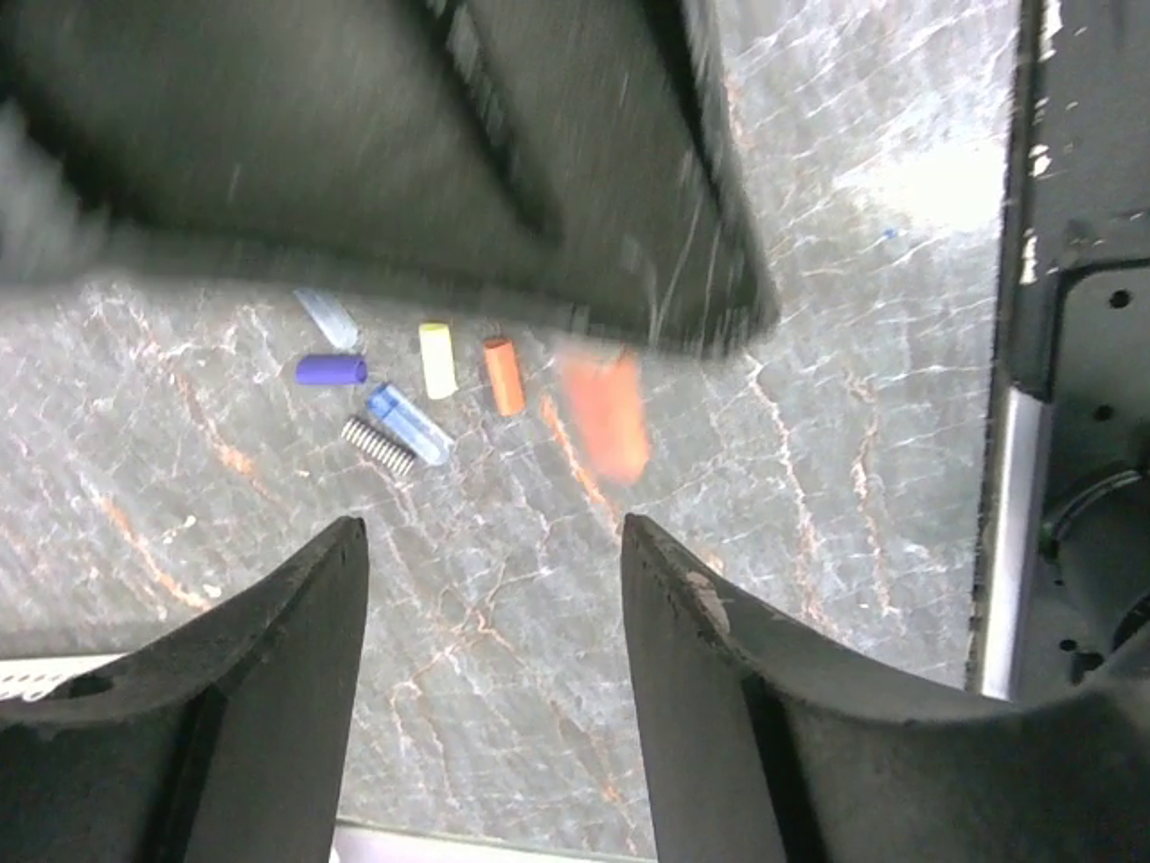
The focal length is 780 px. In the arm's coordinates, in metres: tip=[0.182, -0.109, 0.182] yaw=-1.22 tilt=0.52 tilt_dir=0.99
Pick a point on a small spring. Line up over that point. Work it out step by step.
Small spring: at (360, 432)
Where the gripper would land: (639, 285)
Offset right in the picture ≈ -0.121 m
Offset up in the picture ≈ -0.077 m
Picture right, in the arm's axes = (cos(yaw), sin(yaw)) = (cos(-1.22), sin(-1.22)) = (0.344, -0.939)
Picture up, in the arm's axes = (-sin(yaw), cos(yaw)) = (0.939, 0.344)
Move = offset right * picture right + offset up * picture up = -0.121 * (0.344, -0.939) + (-0.077) * (0.939, 0.344) = (-0.114, 0.087) m
Goal = tip + move = (0.182, -0.109) + (-0.114, 0.087) = (0.068, -0.022) m
Length of the move = sqrt((-0.114)^2 + 0.087^2) = 0.143 m
Lined up before moving (within 0.02 m)? 0.143 >= 0.02, so no
